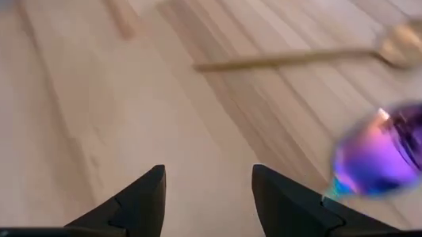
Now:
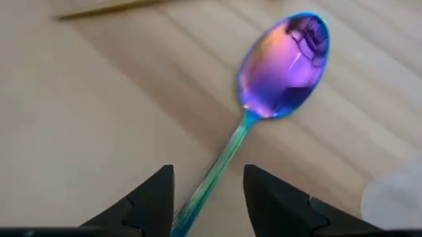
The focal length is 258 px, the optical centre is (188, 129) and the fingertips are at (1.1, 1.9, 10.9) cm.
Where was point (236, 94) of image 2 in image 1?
[330, 161]
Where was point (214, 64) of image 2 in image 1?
[316, 130]
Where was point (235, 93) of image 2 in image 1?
[329, 160]
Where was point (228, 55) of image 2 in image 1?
[333, 124]
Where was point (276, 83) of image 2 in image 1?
[369, 169]
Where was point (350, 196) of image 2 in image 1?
out of view
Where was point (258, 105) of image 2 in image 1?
[351, 179]
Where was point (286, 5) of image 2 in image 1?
[415, 81]
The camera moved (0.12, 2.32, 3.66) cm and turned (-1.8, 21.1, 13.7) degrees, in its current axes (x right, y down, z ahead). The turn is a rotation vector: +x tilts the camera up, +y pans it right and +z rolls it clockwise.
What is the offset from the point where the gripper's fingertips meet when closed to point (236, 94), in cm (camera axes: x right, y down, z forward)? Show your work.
Same point in image 1: (330, 161)
Lens distortion: small
With the camera's turn undone = (330, 161) rotated by (1.8, -21.1, -13.7) degrees = (226, 130)
Parallax in y = 130 - 94 = 36 px
Pixels from centre = 130 - 129 = 1 px
Depth = (focal length * move down - pixels from centre * move ahead) / parallax = (258 * 2.32 - 1 * 3.66) / 36 = (598.56 - 3.66) / 36 = 594.9 / 36 = 16.5 cm
Right of the camera = (x - centre x) * depth / focal length = (236 - 188) * 16.5 / 258 = 3.1 cm
Down from the camera = (y - centre y) * depth / focal length = (94 - 129) * 16.5 / 258 = -2.2 cm
From the fingertips = (right, down, depth) - fingertips = (3.1, -2.2, 16.5) - (1.1, 1.9, 10.9) = (2.0, -4.1, 5.6) cm
If I closed now, would that point be between the fingertips? no
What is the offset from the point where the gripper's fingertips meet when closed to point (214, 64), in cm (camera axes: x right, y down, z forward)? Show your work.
Same point in image 1: (316, 130)
Lens distortion: small
With the camera's turn undone = (316, 130) rotated by (1.8, -21.1, -13.7) degrees = (209, 105)
Parallax in y = 105 - 64 = 41 px
Pixels from centre = 105 - 129 = -24 px
Depth = (focal length * move down - pixels from centre * move ahead) / parallax = (258 * 2.32 - (-24) * 3.66) / 41 = (598.56 - (-87.84)) / 41 = 686.4 / 41 = 16.7 cm
Right of the camera = (x - centre x) * depth / focal length = (214 - 188) * 16.7 / 258 = 1.7 cm
Down from the camera = (y - centre y) * depth / focal length = (64 - 129) * 16.7 / 258 = -4.2 cm
From the fingertips = (right, down, depth) - fingertips = (1.7, -4.2, 16.7) - (1.1, 1.9, 10.9) = (0.6, -6.1, 5.8) cm
If I closed now, would that point be between the fingertips? no
